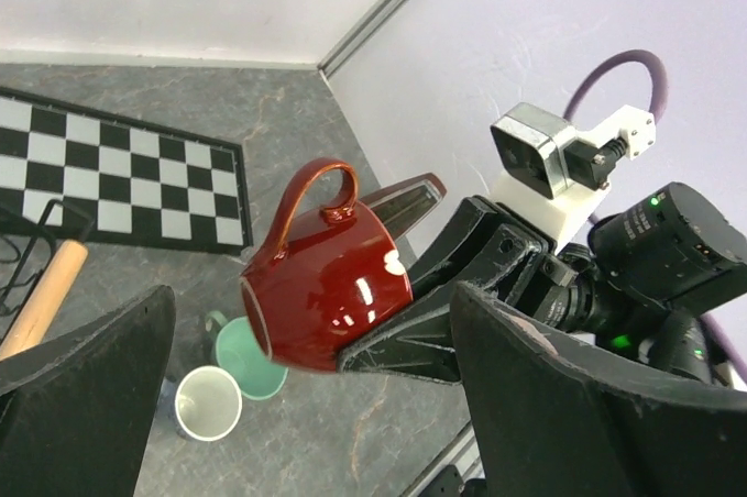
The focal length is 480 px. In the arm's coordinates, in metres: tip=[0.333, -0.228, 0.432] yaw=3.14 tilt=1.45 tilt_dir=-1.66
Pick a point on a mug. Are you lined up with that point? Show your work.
Mug: pixel (323, 276)
Where the gripper would land, going straight down: (55, 445)
Gap right in the image ≈ 0.064 m
Gap up in the image ≈ 0.056 m
Image right, in the arm's axes = (cos(yaw), sin(yaw)) = (cos(3.14), sin(3.14)) = (-1.000, 0.002)
Image up, in the arm's axes = (-sin(yaw), cos(yaw)) = (-0.002, -1.000)
Move = gap right × image right + gap up × image up = 0.064 × (-1.000, 0.002) + 0.056 × (-0.002, -1.000) = (-0.064, -0.056) m
New position = tip + move = (0.333, -0.228) + (-0.064, -0.056) = (0.269, -0.284) m
Distance to move = √((-0.064)² + (-0.056)²) = 0.085 m
Lined up (within 0.02 m)? 0.085 ≥ 0.02, so no
